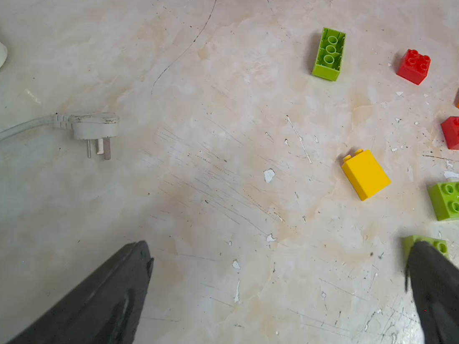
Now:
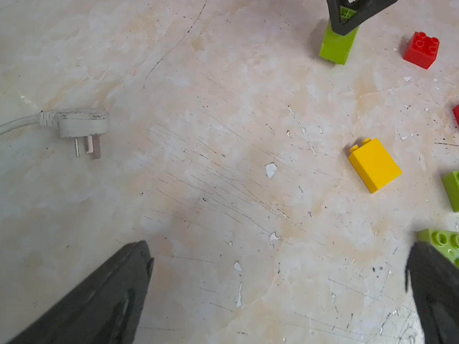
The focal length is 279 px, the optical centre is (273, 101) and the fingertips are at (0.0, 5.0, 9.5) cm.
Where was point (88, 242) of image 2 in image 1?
[98, 237]
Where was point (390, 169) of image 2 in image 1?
[380, 178]
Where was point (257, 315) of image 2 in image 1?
[253, 310]
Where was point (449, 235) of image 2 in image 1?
[432, 242]
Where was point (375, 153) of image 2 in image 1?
[366, 163]
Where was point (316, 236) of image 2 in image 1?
[309, 238]
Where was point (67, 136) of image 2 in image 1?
[81, 138]
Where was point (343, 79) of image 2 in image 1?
[339, 91]
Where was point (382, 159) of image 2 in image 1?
[373, 169]
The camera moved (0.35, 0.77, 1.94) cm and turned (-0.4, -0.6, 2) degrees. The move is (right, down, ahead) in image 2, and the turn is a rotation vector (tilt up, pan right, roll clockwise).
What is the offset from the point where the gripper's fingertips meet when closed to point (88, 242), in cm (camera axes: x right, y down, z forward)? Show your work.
In image 1: (98, 237)
Lens distortion: small
Without the rotation = (98, 237) rotated by (0.4, 0.6, -2) degrees = (107, 240)
Parallax in x = 107 - 88 = 19 px
Pixels from centre = 107 - 273 = -166 px
Depth = (focal length * move right - pixels from centre * move ahead) / parallax = (279 * 0.35 - (-166) * 1.94) / 19 = (97.65 - (-322.04)) / 19 = 419.69 / 19 = 22.1 cm
Right of the camera ≈ -14.6 cm
Down from the camera ≈ 10.5 cm
From the fingertips = (right, down, depth) - fingertips = (-14.6, 10.5, 22.1) - (0.0, 5.0, 9.5) = (-14.6, 5.5, 12.6) cm
Would the fingertips close on that exact spot? no
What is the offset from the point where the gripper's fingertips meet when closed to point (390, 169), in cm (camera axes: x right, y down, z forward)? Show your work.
In image 1: (380, 178)
Lens distortion: small
Without the rotation = (380, 178) rotated by (0.4, 0.6, -2) degrees = (386, 172)
Parallax in x = 386 - 390 = -4 px, too small to triangulate
Depth ≈ 26.2 cm
Right of the camera ≈ 11.0 cm
Down from the camera ≈ 6.0 cm
From the fingertips = (right, down, depth) - fingertips = (11.0, 6.0, 26.2) - (0.0, 5.0, 9.5) = (11.0, 1.0, 16.7) cm
Would the fingertips close on that exact spot? no
